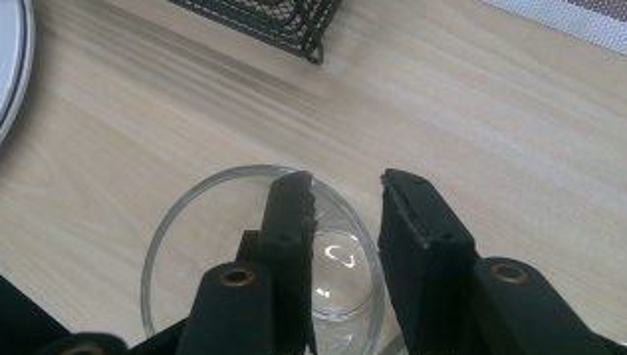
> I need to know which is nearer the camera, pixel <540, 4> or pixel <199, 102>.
pixel <540, 4>
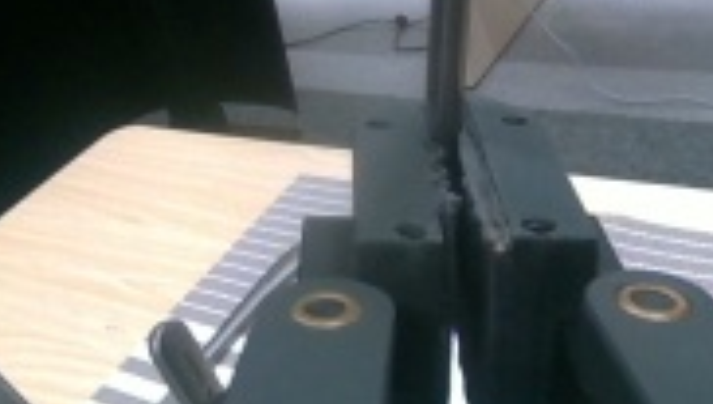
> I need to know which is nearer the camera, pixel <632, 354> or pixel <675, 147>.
pixel <632, 354>
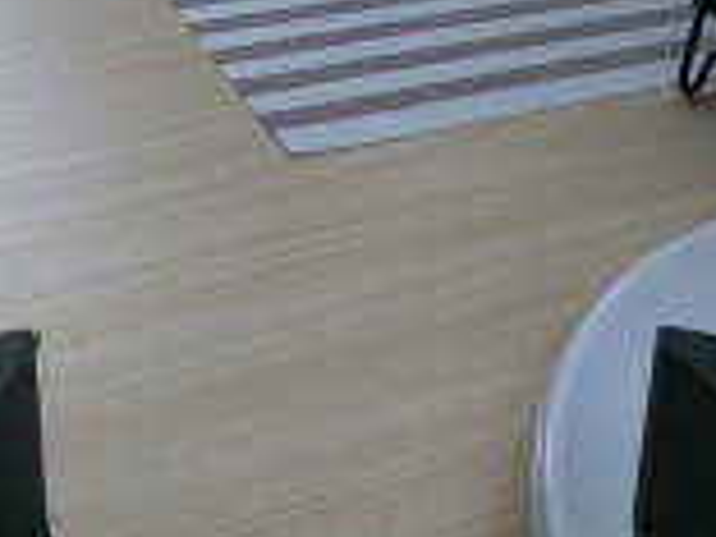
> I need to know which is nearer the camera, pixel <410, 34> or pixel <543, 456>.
pixel <543, 456>
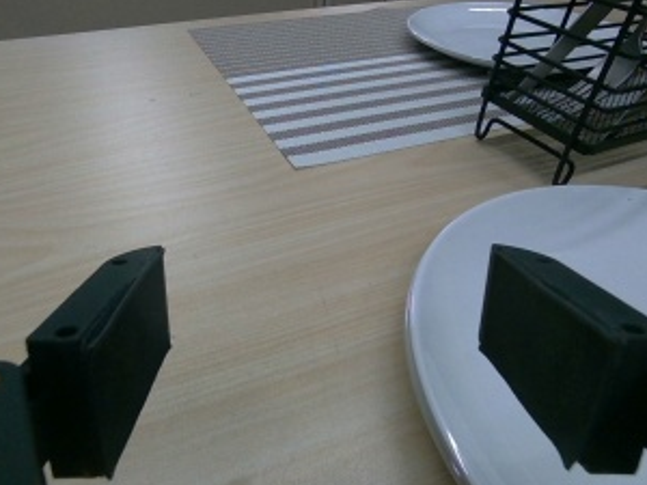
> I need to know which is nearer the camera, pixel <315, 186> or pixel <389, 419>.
pixel <389, 419>
